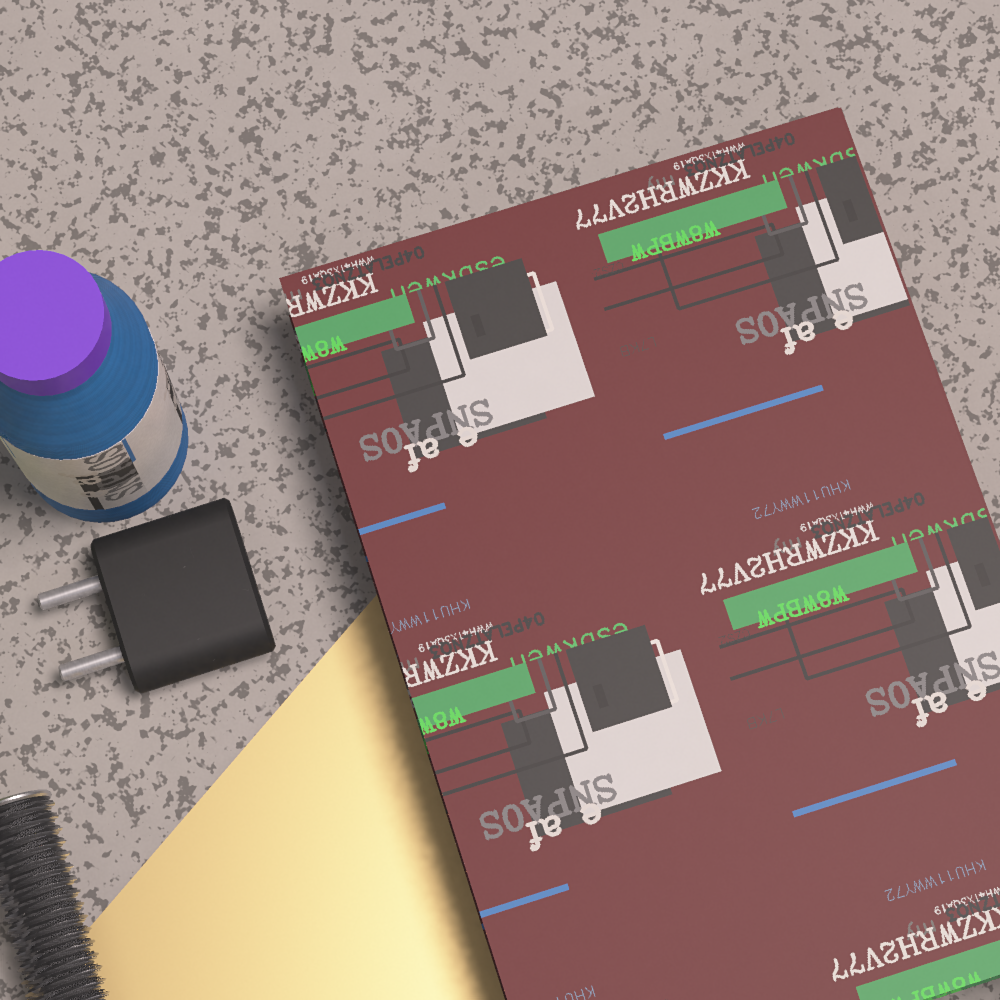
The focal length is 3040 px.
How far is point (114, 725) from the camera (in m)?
0.763
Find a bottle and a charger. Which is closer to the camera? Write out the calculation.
Bottle: pixel (84, 391), depth ≈ 68.5 cm
Charger: pixel (173, 598), depth ≈ 75.4 cm
Depths: 68.5 < 75.4
Closer to the camera: bottle
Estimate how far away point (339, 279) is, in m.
0.754
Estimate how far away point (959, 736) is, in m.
0.727
